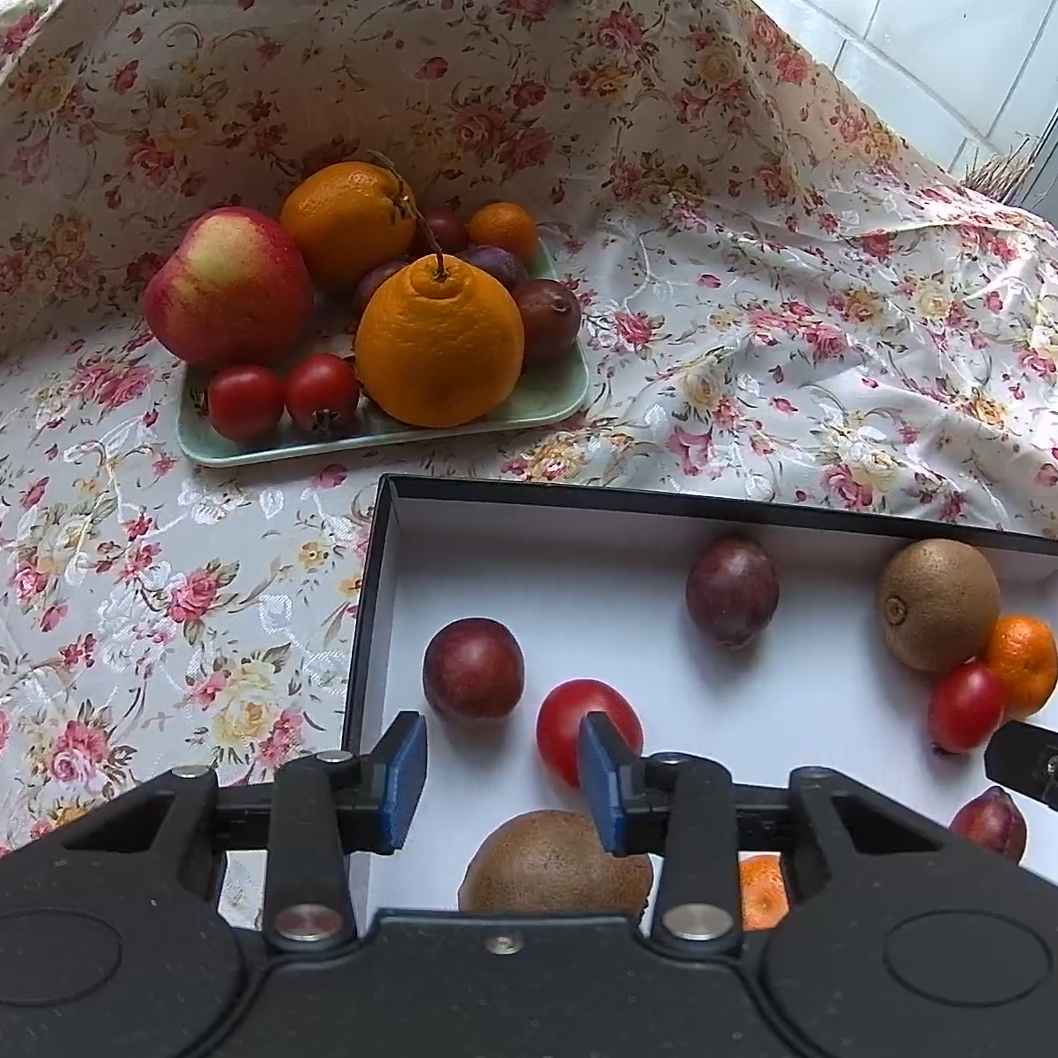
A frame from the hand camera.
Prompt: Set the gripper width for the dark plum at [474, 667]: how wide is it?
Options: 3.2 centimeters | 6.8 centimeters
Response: 3.2 centimeters

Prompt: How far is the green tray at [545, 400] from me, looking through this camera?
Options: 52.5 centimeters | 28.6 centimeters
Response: 28.6 centimeters

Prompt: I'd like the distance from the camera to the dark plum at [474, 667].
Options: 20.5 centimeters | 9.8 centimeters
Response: 20.5 centimeters

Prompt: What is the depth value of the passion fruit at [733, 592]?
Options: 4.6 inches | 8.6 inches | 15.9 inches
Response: 8.6 inches

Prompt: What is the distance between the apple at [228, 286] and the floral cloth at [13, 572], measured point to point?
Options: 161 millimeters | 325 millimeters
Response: 161 millimeters

